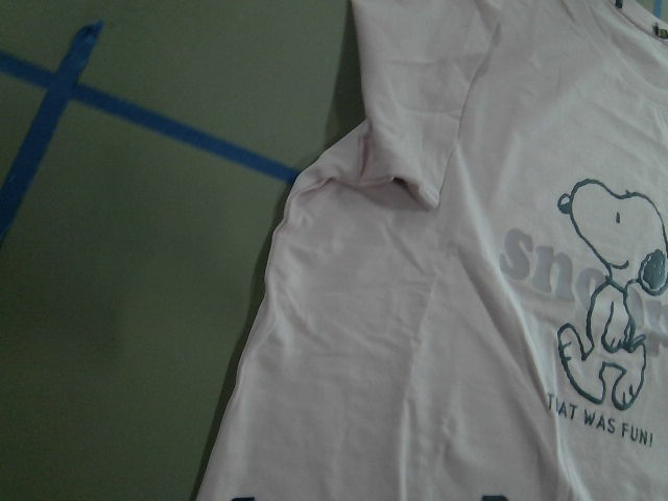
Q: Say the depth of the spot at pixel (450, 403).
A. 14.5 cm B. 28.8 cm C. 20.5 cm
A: B. 28.8 cm
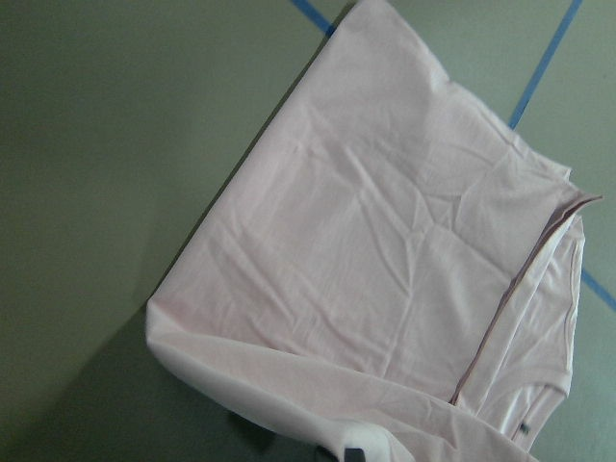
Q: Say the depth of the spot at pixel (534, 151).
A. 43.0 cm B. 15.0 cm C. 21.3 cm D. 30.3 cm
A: A. 43.0 cm
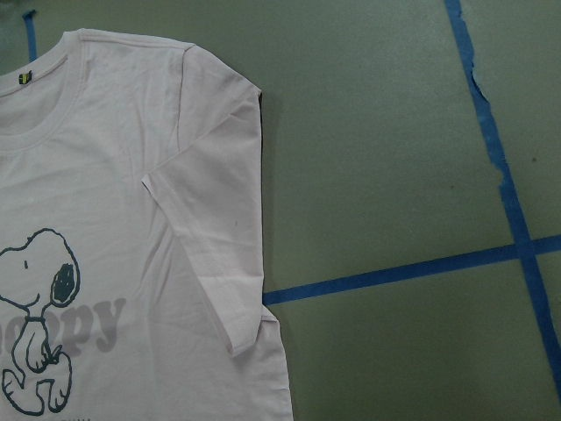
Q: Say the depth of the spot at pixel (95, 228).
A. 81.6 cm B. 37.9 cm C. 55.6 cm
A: B. 37.9 cm
